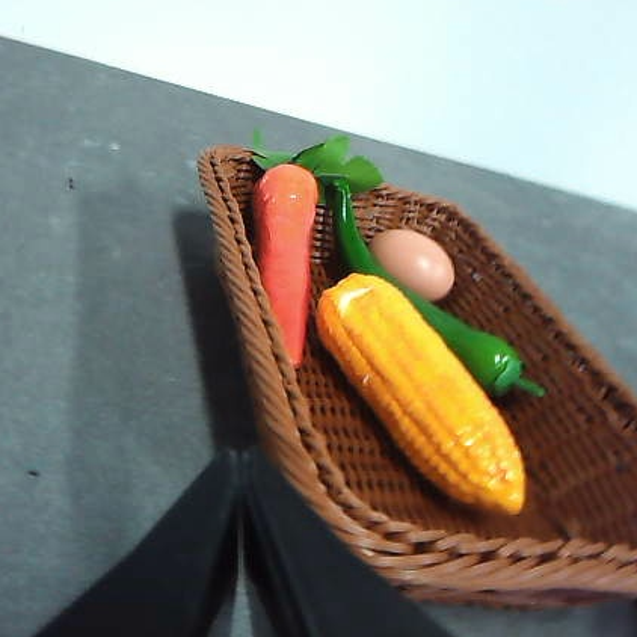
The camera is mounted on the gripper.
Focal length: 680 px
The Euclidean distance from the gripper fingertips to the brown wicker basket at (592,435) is 26.3 centimetres.
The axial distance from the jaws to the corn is 15.8 centimetres.
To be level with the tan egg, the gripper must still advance 29.8 centimetres.
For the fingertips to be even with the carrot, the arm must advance 24.8 centimetres.
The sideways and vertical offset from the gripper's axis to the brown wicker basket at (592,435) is 16.5 centimetres right and 10.2 centimetres down.
